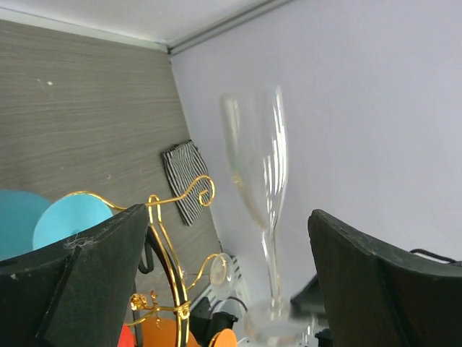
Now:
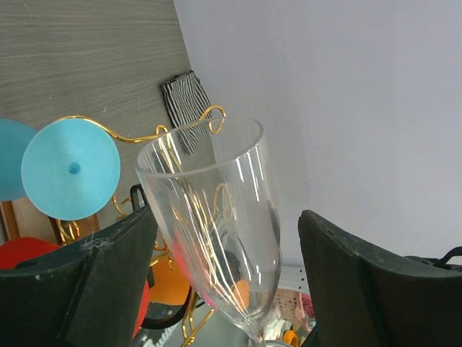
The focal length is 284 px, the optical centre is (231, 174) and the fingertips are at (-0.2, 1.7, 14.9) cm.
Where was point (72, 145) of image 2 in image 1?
[76, 215]
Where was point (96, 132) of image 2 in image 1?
[97, 204]
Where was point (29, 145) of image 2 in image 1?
[42, 216]
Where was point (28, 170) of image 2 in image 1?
[38, 238]
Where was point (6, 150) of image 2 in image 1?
[21, 219]
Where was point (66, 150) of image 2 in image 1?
[71, 218]
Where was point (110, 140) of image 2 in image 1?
[108, 210]
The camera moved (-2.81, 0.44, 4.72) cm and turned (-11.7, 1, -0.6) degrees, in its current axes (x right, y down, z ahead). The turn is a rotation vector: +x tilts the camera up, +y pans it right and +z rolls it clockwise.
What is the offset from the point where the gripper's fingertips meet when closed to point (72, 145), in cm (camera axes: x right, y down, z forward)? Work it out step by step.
In image 1: (76, 215)
Lens distortion: small
With the camera's turn undone = (76, 215) rotated by (11.7, -1, 0.6) degrees = (71, 155)
Shift in y = 155 - 145 = 10 px
Pixels from centre = 155 - 174 = -19 px
Depth = (focal length × move down - pixels from centre × move ahead) / shift = (284 × 0.44 - (-19) × 4.72) / 10 = (124.96 - (-89.68)) / 10 = 214.64 / 10 = 21.5 cm
Right of the camera ≈ -12.2 cm
Down from the camera ≈ -2.2 cm
From the fingertips = (right, down, depth) - fingertips = (-12.2, -2.2, 21.5) - (-0.2, 1.7, 14.9) = (-12.0, -3.9, 6.6) cm
Would closing now pinch that exact spot? no
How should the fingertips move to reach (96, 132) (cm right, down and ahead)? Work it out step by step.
In image 1: (97, 204)
Lens distortion: small
With the camera's turn undone = (97, 204) rotated by (11.7, -1, 0.6) degrees = (91, 144)
Shift in y = 144 - 132 = 12 px
Pixels from centre = 144 - 174 = -30 px
Depth = (focal length × move down - pixels from centre × move ahead) / shift = (284 × 0.44 - (-30) × 4.72) / 12 = (124.96 - (-141.6)) / 12 = 266.56 / 12 = 22.2 cm
Right of the camera = (x - centre x) × depth / focal length = (96 - 231) × 22.2 / 284 = -10.6 cm
Down from the camera = (y - centre y) × depth / focal length = (132 - 174) × 22.2 / 284 = -3.3 cm
From the fingertips = (right, down, depth) - fingertips = (-10.6, -3.3, 22.2) - (-0.2, 1.7, 14.9) = (-10.4, -5.0, 7.3) cm
Would closing now pinch that exact spot? no
